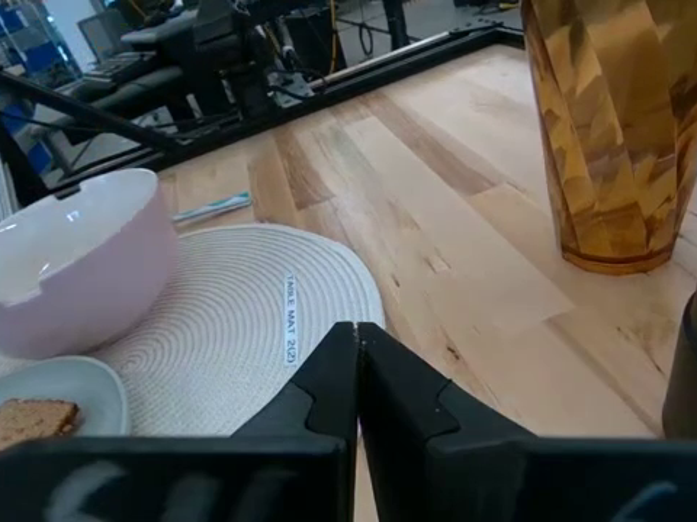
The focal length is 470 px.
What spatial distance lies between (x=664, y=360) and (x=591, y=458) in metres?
0.23

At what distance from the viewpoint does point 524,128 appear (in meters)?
0.47

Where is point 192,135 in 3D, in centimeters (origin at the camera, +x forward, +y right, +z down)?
(75.0, -25.5, -20.5)

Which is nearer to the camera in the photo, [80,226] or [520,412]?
[520,412]

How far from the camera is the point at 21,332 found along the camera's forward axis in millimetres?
288

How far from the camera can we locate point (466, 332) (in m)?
0.28

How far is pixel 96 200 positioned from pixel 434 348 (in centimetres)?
34.1

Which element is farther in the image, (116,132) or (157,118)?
(157,118)

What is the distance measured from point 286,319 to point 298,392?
0.853ft

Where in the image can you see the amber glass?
(626,132)

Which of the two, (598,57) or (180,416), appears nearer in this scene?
(598,57)

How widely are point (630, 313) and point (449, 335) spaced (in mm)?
93

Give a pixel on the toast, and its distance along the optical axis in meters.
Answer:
(13,427), 0.282 meters

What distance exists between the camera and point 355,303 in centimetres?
32.3

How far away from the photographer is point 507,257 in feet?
1.06

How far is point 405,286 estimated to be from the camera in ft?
1.07

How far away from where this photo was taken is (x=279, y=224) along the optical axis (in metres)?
0.46

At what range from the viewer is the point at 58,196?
428mm

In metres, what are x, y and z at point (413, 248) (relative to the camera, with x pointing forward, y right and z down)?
(0.360, 0.048, -0.009)
